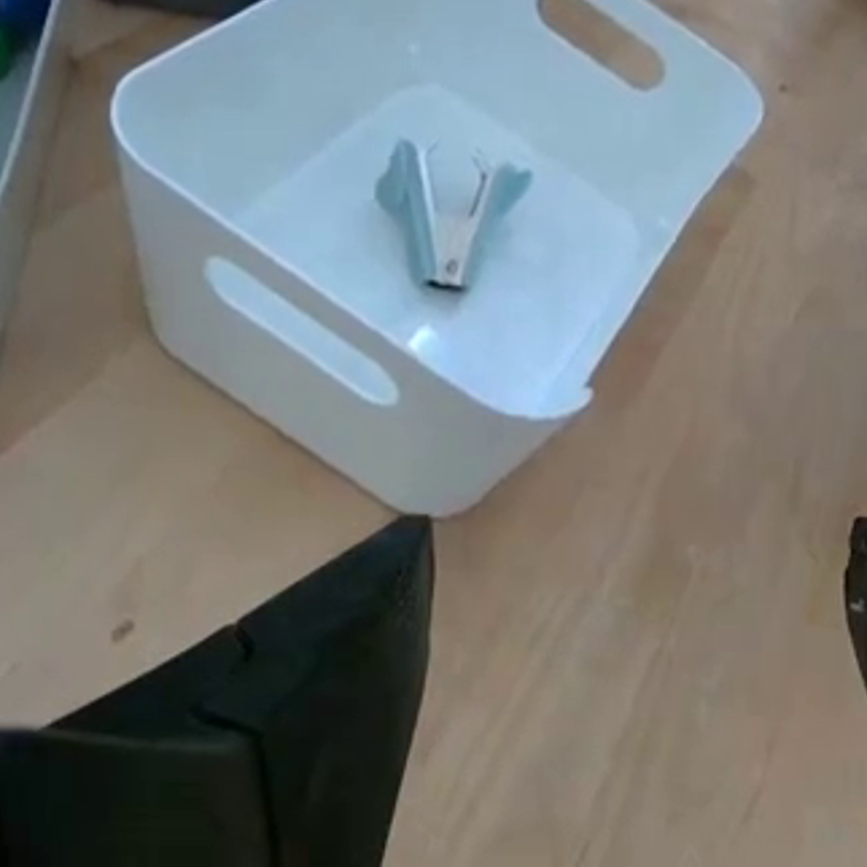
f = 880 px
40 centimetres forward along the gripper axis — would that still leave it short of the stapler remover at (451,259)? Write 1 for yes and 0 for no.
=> 0
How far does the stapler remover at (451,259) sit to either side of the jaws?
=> 5 centimetres left
